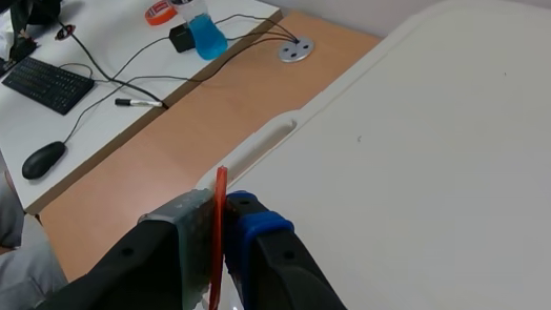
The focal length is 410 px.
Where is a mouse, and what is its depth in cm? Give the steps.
Position in the image: (44, 160)
Edges: (23, 177), (61, 142)
Size in pixels = sqrt((61 - 23)^2 + (177 - 142)^2) = 52 px
Physical size: about 10.4 cm
Distance = focal length * physical size / size in pixels = 410 * 10.4 / 52 = 82.0 cm
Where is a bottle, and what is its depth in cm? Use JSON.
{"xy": [192, 9], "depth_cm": 82.1}
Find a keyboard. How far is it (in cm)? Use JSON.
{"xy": [48, 84], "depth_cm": 105.2}
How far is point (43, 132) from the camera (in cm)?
95.1
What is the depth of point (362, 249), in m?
0.290
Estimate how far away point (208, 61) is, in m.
0.880
